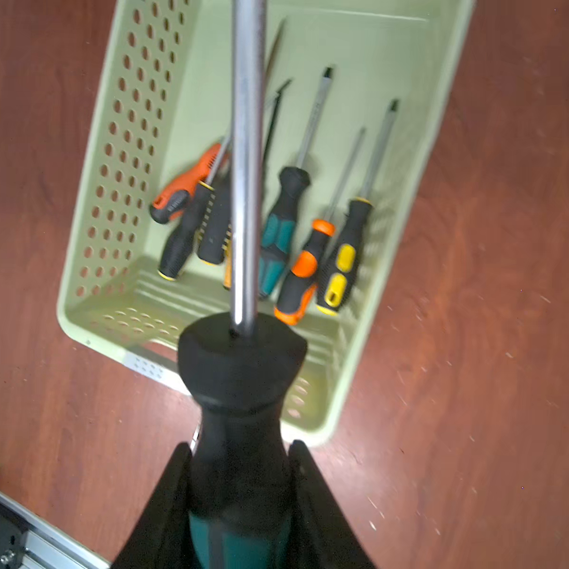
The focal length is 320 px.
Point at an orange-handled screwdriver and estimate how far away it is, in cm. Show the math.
Pixel: (168, 206)
Endpoints: (154, 220), (219, 149)
Span in the image = sqrt((219 - 154)**2 + (220 - 149)**2) = 96 px
Real span ~ 8.1 cm
Depth = focal length * real span / span in the image = 320 * 8.1 / 96 = 27.0 cm
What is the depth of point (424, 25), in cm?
23.4
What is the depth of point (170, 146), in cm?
29.8
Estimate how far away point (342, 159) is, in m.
0.254
